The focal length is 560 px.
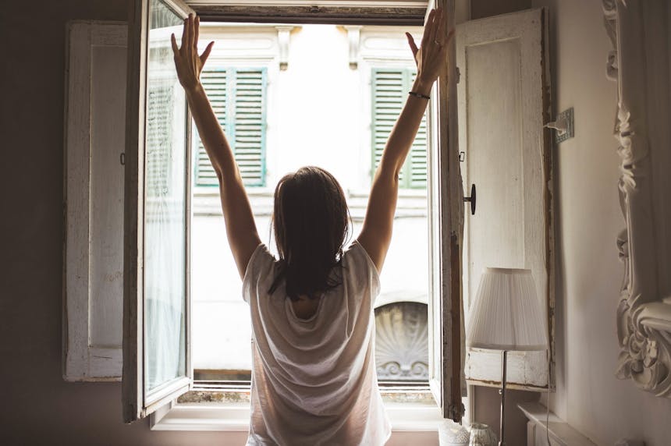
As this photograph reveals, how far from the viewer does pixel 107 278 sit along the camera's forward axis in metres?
2.49

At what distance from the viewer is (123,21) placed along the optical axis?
2549mm

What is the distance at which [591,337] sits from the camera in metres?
1.89

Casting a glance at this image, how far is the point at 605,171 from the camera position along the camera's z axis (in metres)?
1.76

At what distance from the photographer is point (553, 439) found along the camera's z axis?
206 cm

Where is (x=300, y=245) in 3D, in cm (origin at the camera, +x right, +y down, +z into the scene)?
(-7, 5, 118)

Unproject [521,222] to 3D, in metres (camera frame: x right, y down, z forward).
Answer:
(0.78, 0.00, 2.33)

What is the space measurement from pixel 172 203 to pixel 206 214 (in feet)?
9.44

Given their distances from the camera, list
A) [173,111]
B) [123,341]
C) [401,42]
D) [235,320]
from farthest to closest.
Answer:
[235,320] → [401,42] → [173,111] → [123,341]

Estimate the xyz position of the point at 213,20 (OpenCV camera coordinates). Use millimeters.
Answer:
(-561, -930, 2557)

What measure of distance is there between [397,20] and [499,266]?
3.99ft

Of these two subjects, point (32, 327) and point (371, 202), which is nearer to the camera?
point (371, 202)

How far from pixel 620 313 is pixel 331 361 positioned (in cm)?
89

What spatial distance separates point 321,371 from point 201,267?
441 cm

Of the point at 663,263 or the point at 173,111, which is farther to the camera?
the point at 173,111

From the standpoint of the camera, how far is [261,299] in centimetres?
119

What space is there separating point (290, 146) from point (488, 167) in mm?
2769

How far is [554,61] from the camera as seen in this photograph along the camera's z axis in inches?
90.2

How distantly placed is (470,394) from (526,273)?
0.81 metres

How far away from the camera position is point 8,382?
256 cm

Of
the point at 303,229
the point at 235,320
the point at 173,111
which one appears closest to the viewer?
the point at 303,229

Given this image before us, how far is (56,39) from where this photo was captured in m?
2.60

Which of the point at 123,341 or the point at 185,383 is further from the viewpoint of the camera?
the point at 185,383
